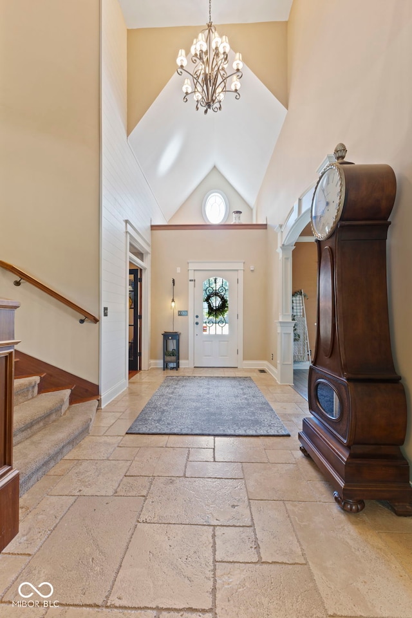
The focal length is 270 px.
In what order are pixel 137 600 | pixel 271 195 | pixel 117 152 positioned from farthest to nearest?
pixel 271 195, pixel 117 152, pixel 137 600

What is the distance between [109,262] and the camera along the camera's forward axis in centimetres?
348

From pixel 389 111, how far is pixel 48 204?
3.23 m

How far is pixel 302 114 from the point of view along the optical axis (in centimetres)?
349

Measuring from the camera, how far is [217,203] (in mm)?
8383

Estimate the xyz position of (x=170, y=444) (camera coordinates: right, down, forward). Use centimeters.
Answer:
(-30, 115, 233)

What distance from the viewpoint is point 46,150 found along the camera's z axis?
307 centimetres

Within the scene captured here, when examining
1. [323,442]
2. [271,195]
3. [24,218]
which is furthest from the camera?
[271,195]

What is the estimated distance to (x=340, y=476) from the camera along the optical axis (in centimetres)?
158

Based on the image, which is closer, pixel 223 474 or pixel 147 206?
pixel 223 474

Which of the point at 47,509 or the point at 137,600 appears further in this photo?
the point at 47,509

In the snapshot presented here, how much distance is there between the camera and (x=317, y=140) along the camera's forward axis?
299 centimetres

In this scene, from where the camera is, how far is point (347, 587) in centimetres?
110

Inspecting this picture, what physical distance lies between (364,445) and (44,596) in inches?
64.5

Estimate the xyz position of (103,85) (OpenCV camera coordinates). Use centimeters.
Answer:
(-123, -267, 327)

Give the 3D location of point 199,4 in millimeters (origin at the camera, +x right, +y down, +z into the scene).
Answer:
(-96, -4310, 3877)

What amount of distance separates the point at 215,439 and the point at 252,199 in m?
6.72

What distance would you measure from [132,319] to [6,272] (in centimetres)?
273

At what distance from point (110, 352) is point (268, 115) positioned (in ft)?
14.9

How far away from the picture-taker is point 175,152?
18.1ft

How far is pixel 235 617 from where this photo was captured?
99 centimetres

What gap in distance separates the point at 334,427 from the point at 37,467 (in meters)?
1.95

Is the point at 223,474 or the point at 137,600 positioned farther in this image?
the point at 223,474
